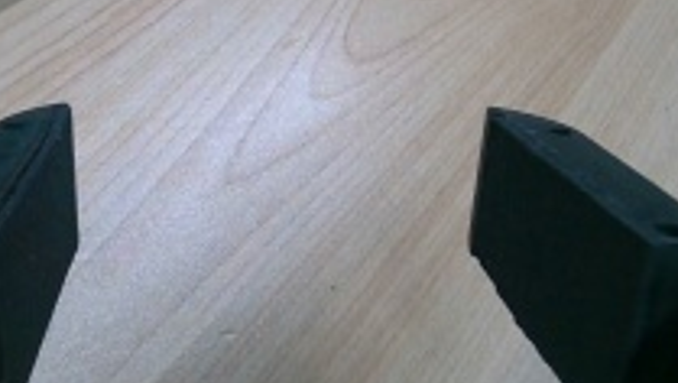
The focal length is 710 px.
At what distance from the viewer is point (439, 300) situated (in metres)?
0.14

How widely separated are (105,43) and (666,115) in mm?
132

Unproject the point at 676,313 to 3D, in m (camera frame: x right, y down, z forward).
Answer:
(0.032, 0.011, 0.076)

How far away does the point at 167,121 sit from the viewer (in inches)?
6.11

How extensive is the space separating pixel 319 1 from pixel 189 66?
40 mm

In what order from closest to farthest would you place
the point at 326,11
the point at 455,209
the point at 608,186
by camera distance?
the point at 608,186 → the point at 455,209 → the point at 326,11

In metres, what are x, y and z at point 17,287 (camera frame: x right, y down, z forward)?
(-0.035, 0.011, 0.073)

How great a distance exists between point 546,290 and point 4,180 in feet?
0.21

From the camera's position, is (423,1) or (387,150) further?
(423,1)

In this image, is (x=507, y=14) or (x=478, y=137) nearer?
(x=478, y=137)

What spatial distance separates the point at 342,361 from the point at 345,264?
0.76 inches

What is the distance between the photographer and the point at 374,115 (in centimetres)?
16.4

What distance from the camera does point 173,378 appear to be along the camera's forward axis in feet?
0.41

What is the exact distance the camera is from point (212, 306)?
13.4 centimetres

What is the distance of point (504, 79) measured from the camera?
0.576 ft

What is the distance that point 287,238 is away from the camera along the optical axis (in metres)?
0.14

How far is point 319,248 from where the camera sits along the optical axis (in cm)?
14.4

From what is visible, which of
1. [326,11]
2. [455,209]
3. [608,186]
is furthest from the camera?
[326,11]

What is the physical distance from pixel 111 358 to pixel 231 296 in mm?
25

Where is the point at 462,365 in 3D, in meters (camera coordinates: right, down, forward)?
(0.021, 0.031, 0.136)

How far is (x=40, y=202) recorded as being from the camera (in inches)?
3.20
